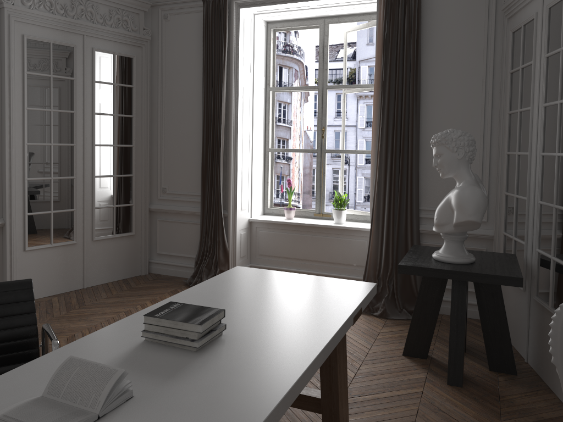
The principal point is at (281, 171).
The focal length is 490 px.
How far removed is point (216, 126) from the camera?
17.3ft

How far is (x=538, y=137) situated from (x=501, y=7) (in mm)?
1474

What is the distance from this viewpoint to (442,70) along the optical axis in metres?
4.46

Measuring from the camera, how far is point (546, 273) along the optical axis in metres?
3.22

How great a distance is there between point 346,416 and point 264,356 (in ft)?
3.61

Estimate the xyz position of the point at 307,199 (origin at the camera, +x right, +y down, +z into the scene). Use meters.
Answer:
(0.46, 0.49, 8.66)

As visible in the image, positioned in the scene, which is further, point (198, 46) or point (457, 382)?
point (198, 46)

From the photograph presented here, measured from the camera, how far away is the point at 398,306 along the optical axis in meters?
4.44

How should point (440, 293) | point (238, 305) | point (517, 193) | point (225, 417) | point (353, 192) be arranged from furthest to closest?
point (353, 192) > point (517, 193) > point (440, 293) > point (238, 305) > point (225, 417)

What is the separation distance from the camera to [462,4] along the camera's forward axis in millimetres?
4371

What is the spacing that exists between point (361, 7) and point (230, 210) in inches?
102

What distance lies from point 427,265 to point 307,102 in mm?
5672

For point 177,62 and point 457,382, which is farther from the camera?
point 177,62

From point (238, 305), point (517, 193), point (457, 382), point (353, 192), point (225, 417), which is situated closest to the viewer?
point (225, 417)

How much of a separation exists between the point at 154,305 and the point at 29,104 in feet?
10.3

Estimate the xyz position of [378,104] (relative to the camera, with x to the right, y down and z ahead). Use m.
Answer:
(0.91, -0.63, 4.58)

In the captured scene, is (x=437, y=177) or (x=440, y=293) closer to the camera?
(x=440, y=293)

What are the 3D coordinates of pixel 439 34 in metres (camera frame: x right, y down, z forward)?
(1.45, -1.25, 4.46)

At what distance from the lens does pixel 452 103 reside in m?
4.43

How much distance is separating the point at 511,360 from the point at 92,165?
4.21 meters

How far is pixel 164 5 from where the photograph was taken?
18.4 feet

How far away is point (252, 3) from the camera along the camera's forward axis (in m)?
5.15

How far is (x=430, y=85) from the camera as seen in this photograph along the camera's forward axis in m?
4.50
